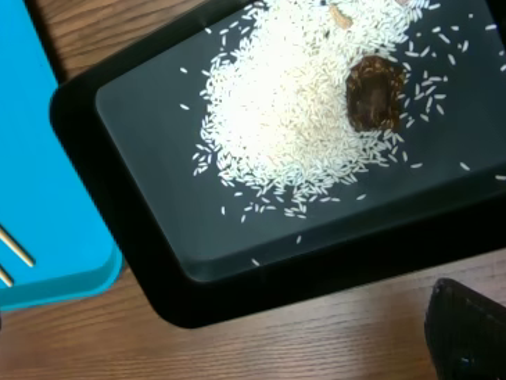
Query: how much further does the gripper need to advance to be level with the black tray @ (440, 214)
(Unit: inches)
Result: approx. 6.3 inches
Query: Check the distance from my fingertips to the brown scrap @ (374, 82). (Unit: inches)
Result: approx. 8.0 inches
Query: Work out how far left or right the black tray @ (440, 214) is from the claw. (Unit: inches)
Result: right 5.5 inches
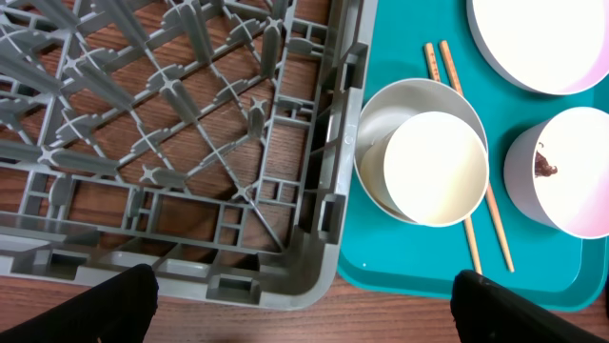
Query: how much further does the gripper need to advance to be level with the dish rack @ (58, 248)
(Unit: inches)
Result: approx. 2.7 inches
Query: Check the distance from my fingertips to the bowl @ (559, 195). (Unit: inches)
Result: approx. 13.1 inches
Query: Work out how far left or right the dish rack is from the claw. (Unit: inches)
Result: left 5.6 inches
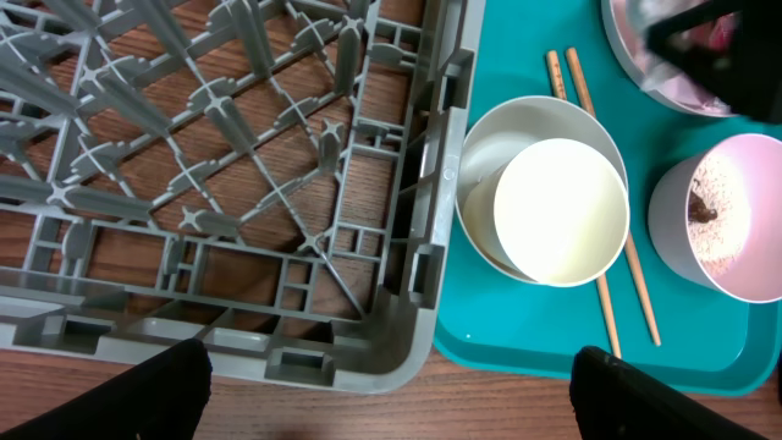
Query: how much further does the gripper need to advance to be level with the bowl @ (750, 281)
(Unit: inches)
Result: approx. 7.0 inches
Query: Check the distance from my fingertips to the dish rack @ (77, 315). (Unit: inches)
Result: approx. 6.3 inches
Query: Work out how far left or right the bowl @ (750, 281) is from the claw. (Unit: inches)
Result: right 10.7 inches
